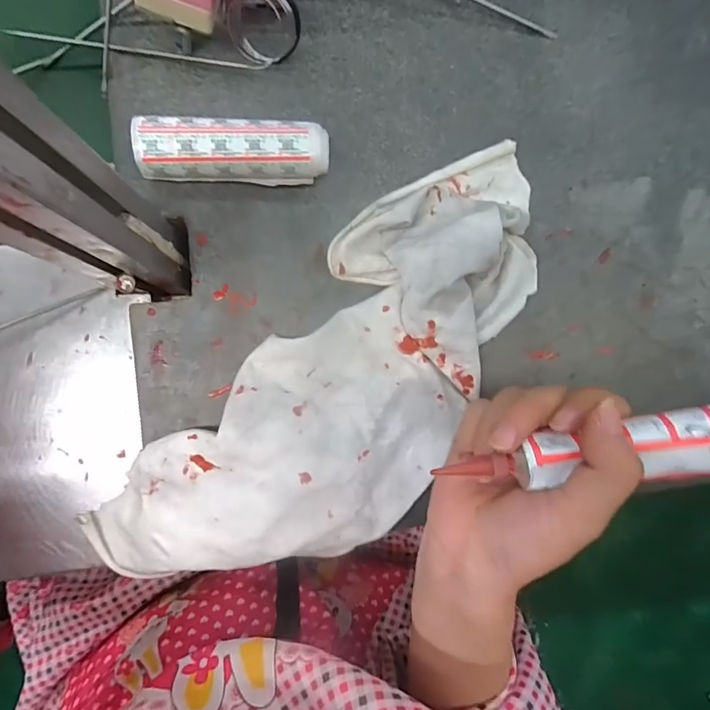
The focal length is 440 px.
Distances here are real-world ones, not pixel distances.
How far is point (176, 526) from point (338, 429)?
0.117m

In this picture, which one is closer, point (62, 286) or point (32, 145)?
point (32, 145)

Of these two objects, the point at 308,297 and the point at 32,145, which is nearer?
the point at 32,145

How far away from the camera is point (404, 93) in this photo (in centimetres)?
30.6

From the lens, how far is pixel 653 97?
0.321 metres

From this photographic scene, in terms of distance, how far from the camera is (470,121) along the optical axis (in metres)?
0.309

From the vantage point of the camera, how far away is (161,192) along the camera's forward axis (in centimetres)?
29.1

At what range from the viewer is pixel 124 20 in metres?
0.290

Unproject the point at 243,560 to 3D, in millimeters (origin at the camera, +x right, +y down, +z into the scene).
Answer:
(-73, 133, 284)

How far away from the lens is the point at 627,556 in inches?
44.65

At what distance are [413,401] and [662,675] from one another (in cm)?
131.4

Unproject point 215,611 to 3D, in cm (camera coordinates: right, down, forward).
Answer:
(-10.7, 19.7, 33.6)

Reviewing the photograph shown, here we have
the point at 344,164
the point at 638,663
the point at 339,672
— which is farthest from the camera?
the point at 638,663

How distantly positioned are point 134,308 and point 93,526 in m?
0.145

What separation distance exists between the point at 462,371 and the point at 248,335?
5.74 inches

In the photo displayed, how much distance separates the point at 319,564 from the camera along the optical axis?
1.236 ft

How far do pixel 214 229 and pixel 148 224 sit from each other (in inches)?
1.90

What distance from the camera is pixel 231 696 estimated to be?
242 mm

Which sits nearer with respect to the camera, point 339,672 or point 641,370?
point 339,672

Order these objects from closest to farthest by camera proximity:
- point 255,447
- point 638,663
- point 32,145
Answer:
1. point 32,145
2. point 255,447
3. point 638,663

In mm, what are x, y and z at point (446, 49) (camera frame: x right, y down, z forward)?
(65, -216, 309)

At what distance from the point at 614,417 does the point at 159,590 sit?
365 mm

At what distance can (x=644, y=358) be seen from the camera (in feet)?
1.029
